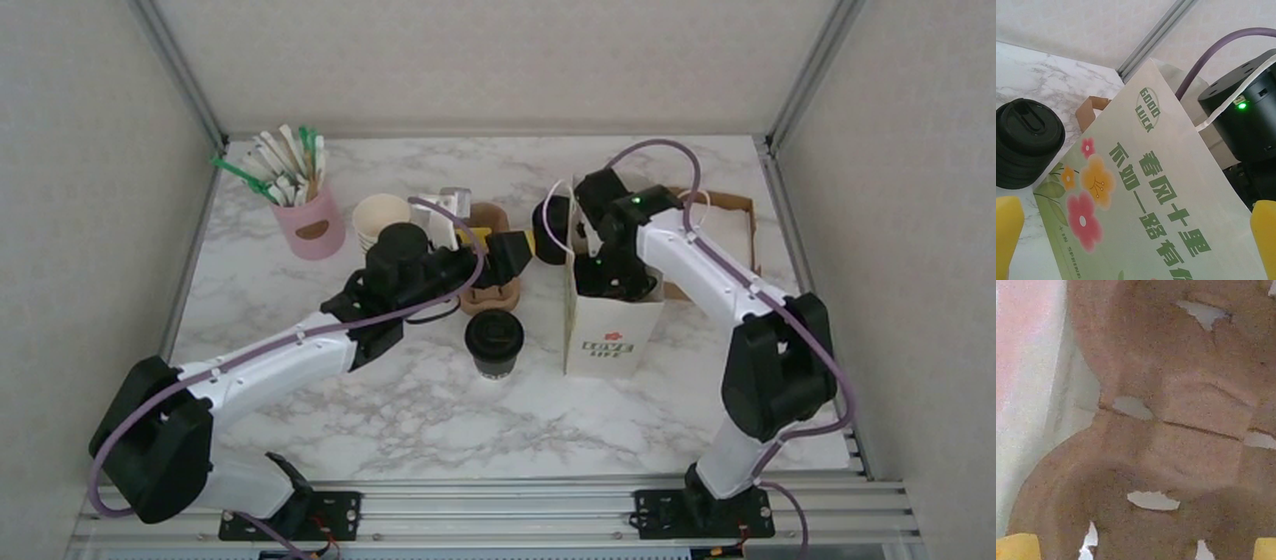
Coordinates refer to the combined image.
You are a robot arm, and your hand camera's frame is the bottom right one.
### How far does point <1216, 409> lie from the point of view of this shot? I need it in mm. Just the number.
146

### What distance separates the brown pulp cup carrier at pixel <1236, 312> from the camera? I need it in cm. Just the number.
17.1

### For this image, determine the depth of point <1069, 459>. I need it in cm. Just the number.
14.6

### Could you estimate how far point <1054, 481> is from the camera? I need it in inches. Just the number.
5.8

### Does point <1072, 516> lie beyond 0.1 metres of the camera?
Yes.

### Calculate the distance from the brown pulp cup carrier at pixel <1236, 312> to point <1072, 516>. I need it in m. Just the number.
0.098

